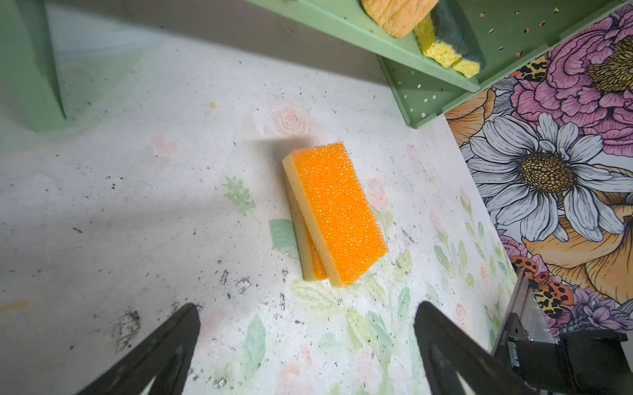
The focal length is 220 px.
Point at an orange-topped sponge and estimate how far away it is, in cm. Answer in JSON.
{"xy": [330, 196], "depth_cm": 19.8}
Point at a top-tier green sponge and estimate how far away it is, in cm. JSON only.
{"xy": [447, 39], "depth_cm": 20.2}
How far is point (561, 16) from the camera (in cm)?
29.1
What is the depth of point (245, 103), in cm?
23.0
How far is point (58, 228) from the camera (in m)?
0.12
